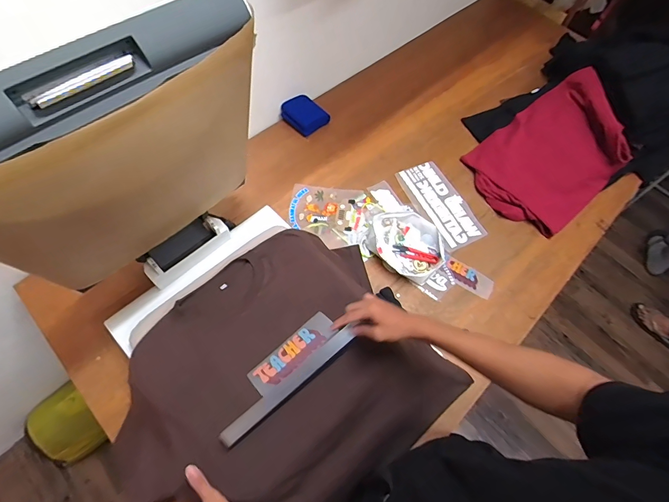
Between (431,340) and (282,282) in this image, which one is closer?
(431,340)

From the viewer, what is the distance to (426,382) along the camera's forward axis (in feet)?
2.369

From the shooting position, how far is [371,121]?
1.115 meters

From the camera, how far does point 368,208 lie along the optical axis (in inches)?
37.63

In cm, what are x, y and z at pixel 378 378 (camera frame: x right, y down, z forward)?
(8.7, 25.4, 71.5)

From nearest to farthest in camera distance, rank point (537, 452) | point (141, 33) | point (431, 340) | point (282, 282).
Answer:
point (141, 33) → point (431, 340) → point (282, 282) → point (537, 452)

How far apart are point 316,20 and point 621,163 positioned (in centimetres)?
96.0

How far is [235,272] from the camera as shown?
74.0cm

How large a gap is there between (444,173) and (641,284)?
5.329 ft

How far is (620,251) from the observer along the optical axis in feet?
6.397

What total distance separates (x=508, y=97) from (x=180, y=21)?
1143 mm

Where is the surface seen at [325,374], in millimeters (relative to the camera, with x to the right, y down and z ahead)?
(-18, 247, 713)

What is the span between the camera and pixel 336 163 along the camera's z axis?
1.035 meters

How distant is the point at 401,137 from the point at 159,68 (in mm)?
816

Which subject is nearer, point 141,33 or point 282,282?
point 141,33

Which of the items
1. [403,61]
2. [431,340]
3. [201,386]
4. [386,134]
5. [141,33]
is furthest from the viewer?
[403,61]

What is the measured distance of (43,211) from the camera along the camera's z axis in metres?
0.433

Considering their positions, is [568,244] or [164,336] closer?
[164,336]

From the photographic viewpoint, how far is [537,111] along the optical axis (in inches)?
42.59

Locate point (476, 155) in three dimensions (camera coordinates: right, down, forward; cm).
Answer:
(42.5, -28.4, 106.8)

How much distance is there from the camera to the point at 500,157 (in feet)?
3.442

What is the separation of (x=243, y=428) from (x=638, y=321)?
6.717ft

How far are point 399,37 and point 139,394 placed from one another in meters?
1.250
